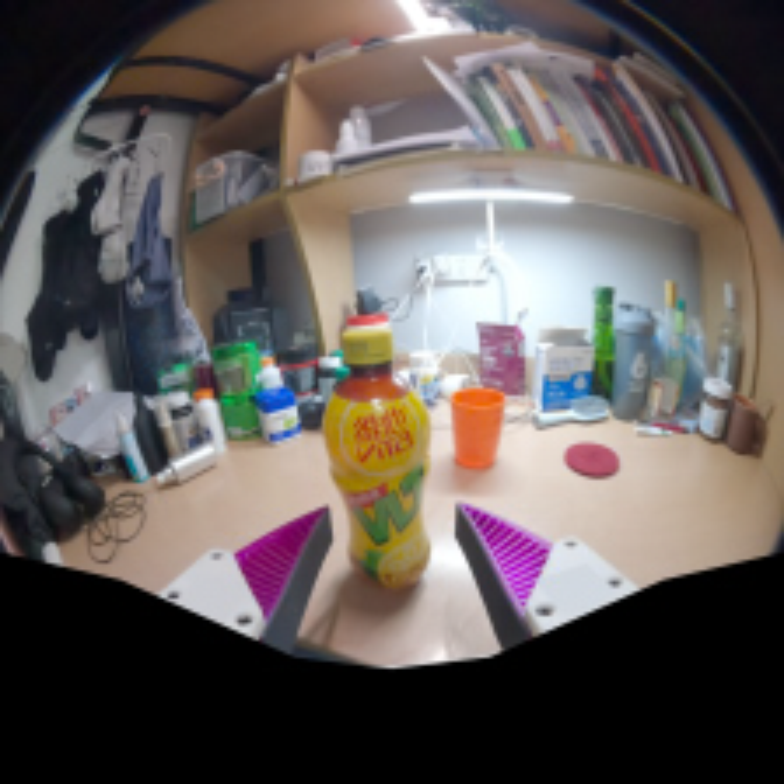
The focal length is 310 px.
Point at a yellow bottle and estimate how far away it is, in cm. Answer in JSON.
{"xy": [379, 449], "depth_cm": 16.4}
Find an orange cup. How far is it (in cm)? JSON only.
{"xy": [477, 428], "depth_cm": 37.5}
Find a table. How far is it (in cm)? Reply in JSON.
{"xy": [631, 509], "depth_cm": 25.4}
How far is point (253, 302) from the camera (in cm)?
66.5
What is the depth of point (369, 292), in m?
0.675
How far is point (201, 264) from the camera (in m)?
0.664
